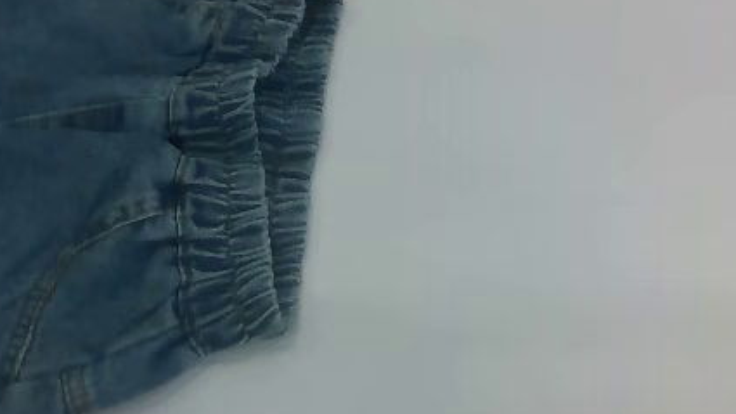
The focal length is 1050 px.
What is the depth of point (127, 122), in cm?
51.5
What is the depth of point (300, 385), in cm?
44.6
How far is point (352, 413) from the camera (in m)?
0.438
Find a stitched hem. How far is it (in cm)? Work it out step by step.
Position in the image: (246, 111)
Opposite edges: (181, 146), (313, 166)
Apparent span = sqrt((313 - 181)^2 + (166 - 146)^2) = 134 px
Actual span ≈ 6.4 cm
Depth = focal length * actual span / apparent span = 1050 * 6.4 / 134 = 50.1 cm
